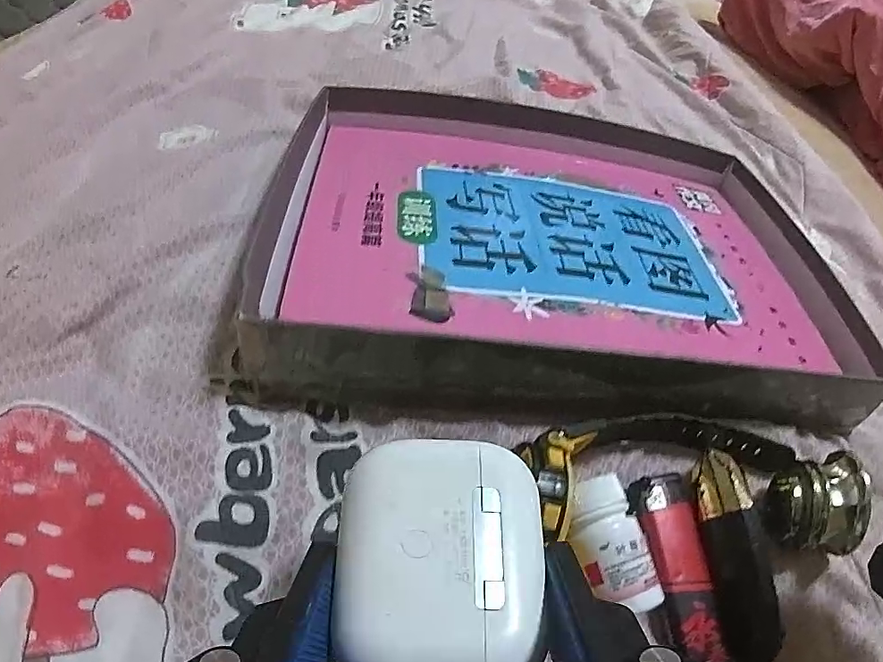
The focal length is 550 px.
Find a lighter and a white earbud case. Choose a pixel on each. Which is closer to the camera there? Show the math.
Lighter: pixel (735, 545), depth ≈ 17.2 cm
White earbud case: pixel (437, 610), depth ≈ 9.8 cm
Depths: 9.8 < 17.2
Answer: white earbud case
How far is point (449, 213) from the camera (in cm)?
27.0
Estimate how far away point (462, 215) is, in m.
0.270
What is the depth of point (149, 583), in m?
0.142
